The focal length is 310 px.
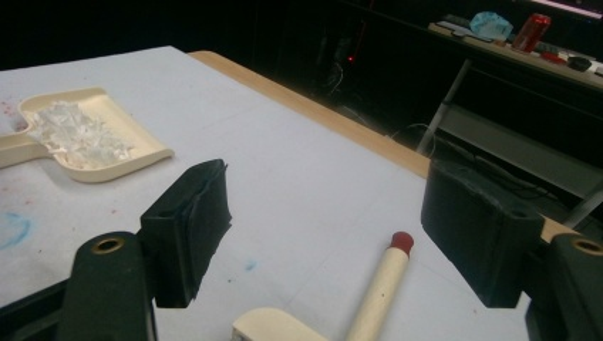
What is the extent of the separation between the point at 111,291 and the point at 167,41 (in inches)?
54.51

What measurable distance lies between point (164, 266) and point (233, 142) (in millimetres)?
350

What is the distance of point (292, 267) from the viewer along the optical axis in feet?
0.913

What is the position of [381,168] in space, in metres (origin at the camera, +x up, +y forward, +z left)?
(0.004, 0.431, -0.114)

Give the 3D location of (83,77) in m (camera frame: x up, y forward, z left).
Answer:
(0.143, 0.464, 0.329)

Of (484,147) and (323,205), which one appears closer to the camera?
(323,205)

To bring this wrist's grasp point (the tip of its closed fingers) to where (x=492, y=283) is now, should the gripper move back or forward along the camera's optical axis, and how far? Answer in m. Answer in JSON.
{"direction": "back", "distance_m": 0.039}

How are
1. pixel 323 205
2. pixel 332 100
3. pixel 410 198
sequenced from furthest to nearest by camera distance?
pixel 332 100, pixel 410 198, pixel 323 205

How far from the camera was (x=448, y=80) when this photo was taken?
1.478m

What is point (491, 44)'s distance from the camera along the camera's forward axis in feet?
3.360

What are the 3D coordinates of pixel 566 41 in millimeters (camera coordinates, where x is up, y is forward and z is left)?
(551, 1303, -1131)

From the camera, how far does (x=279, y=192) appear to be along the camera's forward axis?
35.2cm

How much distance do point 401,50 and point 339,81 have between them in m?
0.413

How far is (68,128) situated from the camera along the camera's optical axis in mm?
315

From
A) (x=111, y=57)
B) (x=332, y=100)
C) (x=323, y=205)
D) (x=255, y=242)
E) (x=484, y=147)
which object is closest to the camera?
(x=255, y=242)

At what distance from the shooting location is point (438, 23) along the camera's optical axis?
113.1 cm

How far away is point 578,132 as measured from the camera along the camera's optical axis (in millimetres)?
1289

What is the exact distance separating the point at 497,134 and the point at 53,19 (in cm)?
177.7

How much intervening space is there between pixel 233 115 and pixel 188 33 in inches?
40.28

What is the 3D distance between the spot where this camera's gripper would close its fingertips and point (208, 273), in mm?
185

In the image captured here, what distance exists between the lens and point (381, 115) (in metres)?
1.890

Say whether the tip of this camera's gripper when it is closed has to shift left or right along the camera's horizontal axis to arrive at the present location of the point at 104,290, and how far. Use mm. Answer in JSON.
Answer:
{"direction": "left", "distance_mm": 44}

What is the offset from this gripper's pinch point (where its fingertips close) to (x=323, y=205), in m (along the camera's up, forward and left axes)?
(-0.030, 0.237, -0.017)

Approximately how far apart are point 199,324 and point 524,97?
1.597 metres

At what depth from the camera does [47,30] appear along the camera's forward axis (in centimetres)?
89.6

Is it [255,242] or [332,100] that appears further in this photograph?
[332,100]

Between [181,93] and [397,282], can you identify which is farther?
[181,93]
